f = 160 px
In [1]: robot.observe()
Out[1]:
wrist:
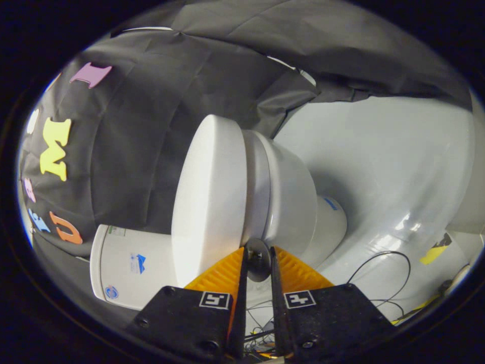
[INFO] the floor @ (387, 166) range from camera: 318mm.
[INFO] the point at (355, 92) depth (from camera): 430mm.
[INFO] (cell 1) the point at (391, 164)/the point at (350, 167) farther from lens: The point at (350, 167).
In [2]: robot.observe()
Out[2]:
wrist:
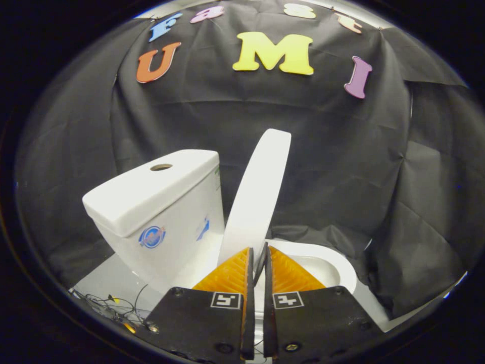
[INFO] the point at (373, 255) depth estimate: 695mm.
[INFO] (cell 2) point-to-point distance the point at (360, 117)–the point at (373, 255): 1001mm.
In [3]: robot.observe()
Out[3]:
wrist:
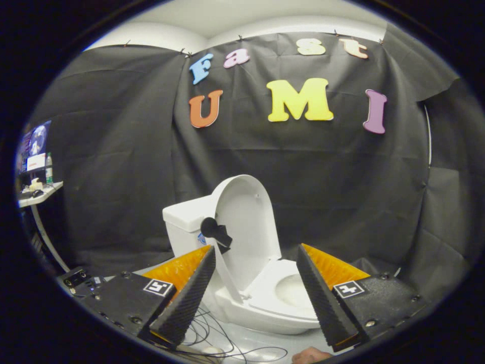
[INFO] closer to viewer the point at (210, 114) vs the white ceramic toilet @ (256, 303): The white ceramic toilet @ (256, 303).
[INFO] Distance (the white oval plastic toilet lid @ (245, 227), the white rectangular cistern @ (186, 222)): 237mm.
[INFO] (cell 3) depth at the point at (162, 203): 1128mm.
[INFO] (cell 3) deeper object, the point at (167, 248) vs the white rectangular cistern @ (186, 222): The point at (167, 248).
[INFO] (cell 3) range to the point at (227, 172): 1180mm.
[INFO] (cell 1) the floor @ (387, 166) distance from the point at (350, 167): 128mm.
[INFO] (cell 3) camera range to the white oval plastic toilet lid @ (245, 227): 518mm.
